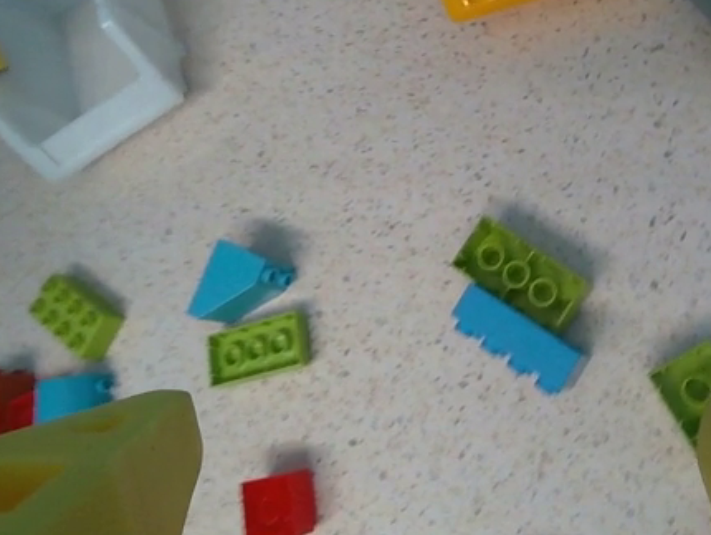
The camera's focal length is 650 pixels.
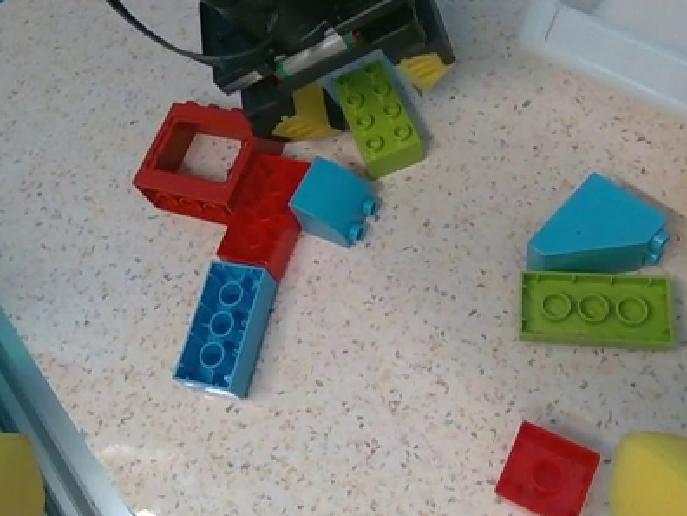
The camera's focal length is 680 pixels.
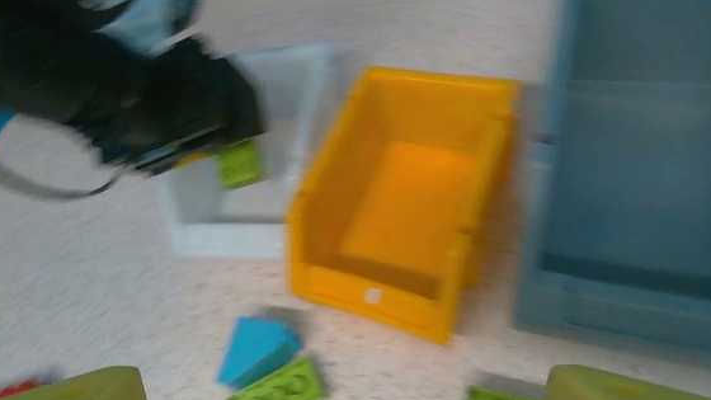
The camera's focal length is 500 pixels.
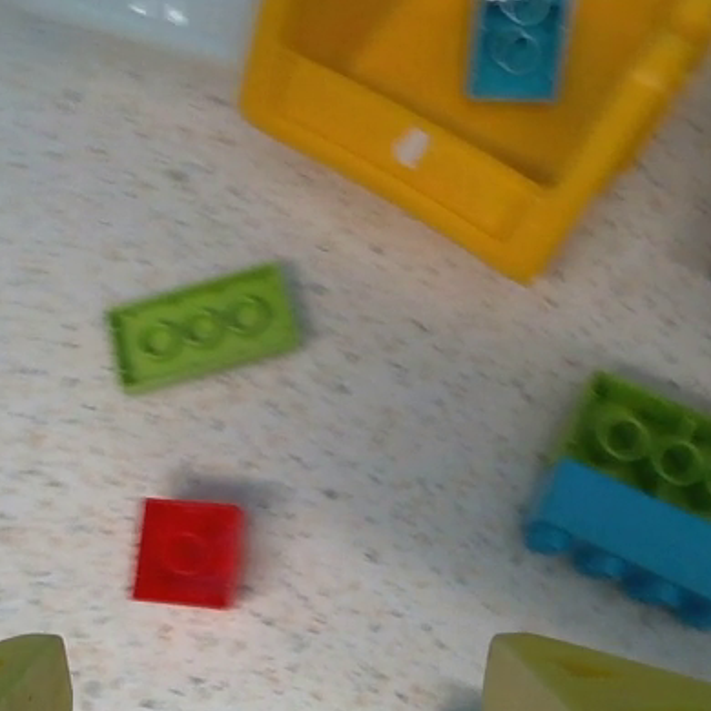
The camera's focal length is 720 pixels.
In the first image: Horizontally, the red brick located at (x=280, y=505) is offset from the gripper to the left.
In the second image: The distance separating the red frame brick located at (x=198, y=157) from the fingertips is 13 inches.
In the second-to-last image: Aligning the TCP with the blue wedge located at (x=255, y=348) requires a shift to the left.
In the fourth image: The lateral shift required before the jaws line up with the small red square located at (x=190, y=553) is 1 inch to the left.
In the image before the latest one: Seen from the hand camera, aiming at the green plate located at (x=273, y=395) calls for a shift down.
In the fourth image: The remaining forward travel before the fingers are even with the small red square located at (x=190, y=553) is 4 inches.
